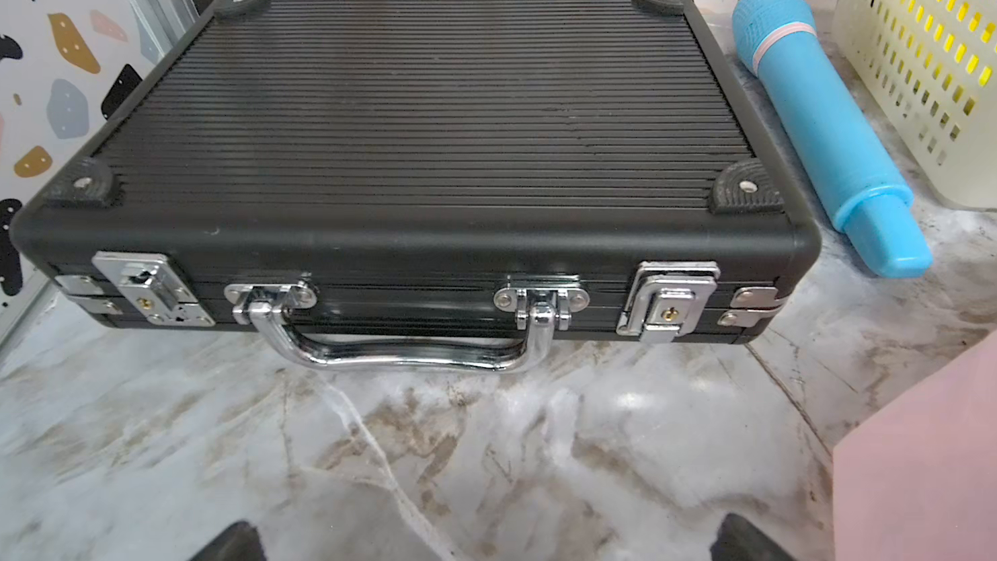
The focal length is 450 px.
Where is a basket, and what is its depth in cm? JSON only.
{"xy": [989, 47], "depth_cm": 20.4}
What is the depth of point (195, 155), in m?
0.182
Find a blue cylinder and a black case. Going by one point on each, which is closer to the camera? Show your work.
Blue cylinder: pixel (864, 193), depth ≈ 21.2 cm
Black case: pixel (411, 151), depth ≈ 18.0 cm
Comparison: 18.0 < 21.2
Answer: black case
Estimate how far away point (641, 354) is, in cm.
19.2
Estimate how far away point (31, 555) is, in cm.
15.6
